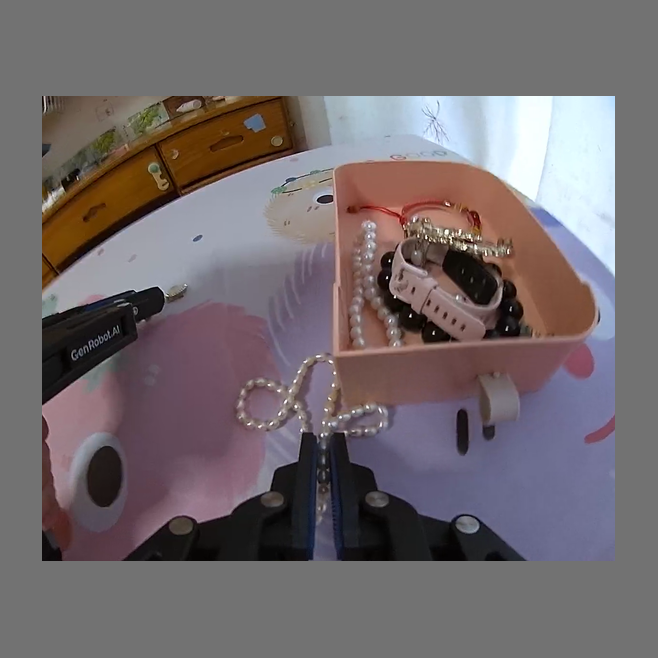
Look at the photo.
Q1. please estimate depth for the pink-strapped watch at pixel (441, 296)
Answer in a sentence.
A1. It's about 12.9 centimeters away.

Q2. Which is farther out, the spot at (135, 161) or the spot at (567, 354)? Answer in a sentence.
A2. It would be the spot at (135, 161).

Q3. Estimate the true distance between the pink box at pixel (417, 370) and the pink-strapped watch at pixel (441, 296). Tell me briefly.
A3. approx 4.1 centimeters

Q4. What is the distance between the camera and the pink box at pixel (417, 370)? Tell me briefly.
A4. About 11.0 centimeters from the camera.

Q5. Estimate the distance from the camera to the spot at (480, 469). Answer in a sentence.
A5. That's 11.1 centimeters.

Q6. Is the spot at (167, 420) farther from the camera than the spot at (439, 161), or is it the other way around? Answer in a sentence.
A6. My answer is the spot at (439, 161).

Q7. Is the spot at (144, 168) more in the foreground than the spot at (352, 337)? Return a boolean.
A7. False

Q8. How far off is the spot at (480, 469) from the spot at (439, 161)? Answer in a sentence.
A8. It comes to 21.9 centimeters.

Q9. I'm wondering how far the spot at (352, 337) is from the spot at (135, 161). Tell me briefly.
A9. roughly 79.5 centimeters

